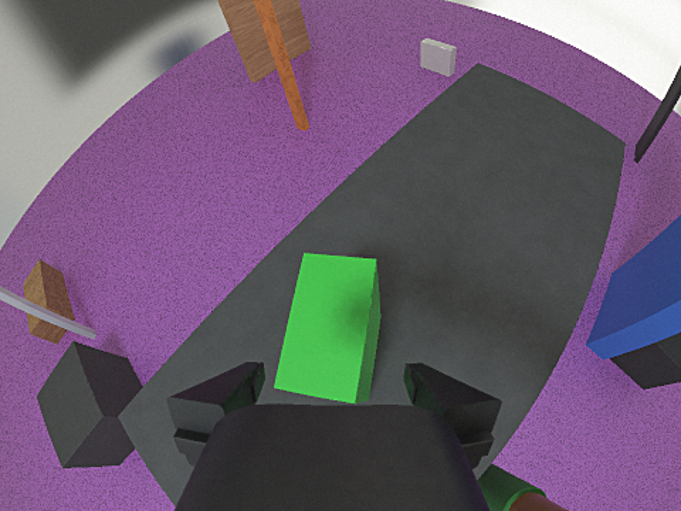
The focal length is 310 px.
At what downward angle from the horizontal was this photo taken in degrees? 62
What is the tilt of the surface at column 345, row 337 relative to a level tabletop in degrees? 0
